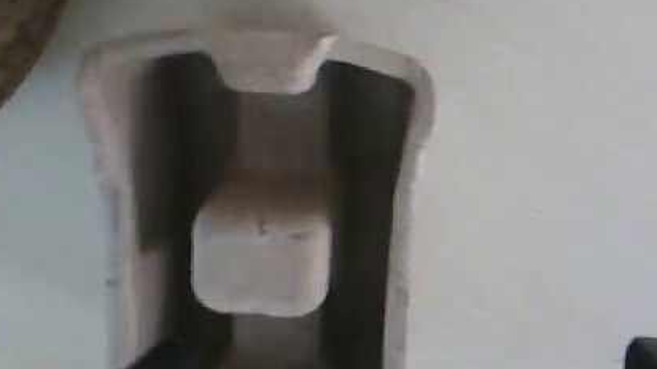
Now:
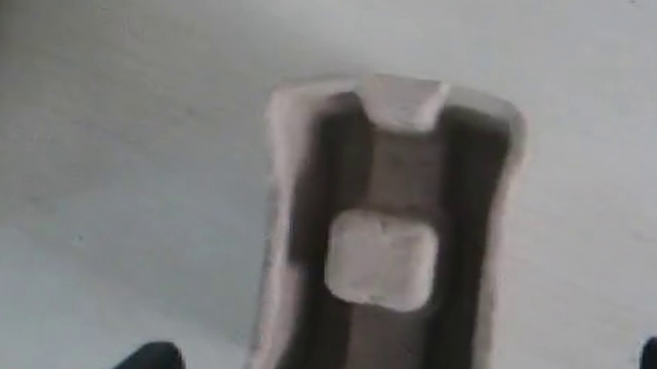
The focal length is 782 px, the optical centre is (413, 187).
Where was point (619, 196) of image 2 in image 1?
out of view
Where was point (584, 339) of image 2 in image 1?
out of view
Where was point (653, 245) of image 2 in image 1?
out of view
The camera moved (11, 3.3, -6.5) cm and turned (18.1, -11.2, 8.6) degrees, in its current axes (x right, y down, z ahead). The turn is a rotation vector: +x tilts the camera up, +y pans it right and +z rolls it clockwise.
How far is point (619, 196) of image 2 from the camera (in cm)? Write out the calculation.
Match in image 1: out of view, so can't triangulate
Depth: about 21.9 cm
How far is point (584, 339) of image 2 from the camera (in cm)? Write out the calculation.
Match in image 1: out of view, so can't triangulate
Depth: about 22.0 cm
